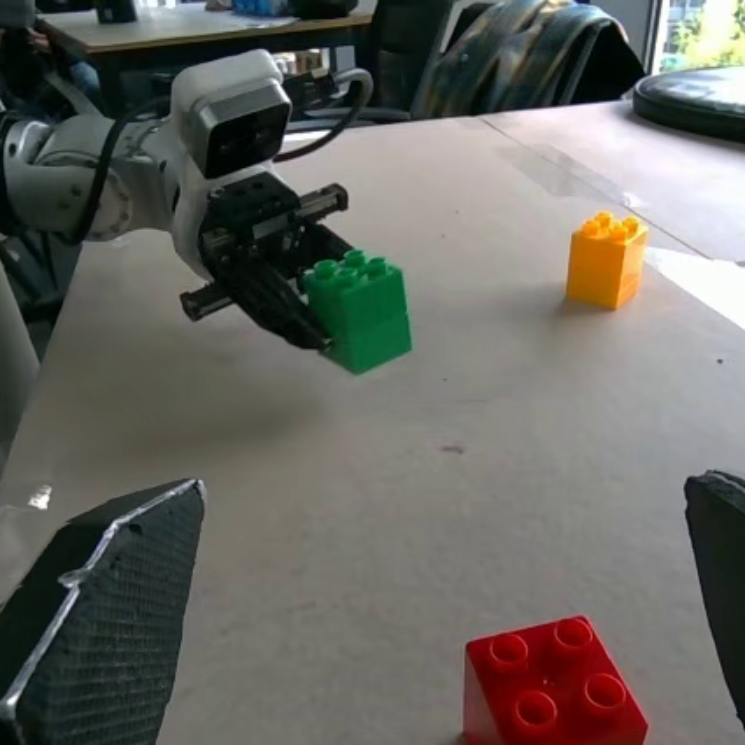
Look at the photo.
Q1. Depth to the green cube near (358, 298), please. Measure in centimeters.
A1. It's about 28.4 cm away.

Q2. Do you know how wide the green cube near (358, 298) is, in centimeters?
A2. Approximately 3.7 cm.

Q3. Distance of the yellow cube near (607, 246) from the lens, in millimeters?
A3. That's 358 mm.

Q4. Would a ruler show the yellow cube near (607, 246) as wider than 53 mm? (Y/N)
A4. N.

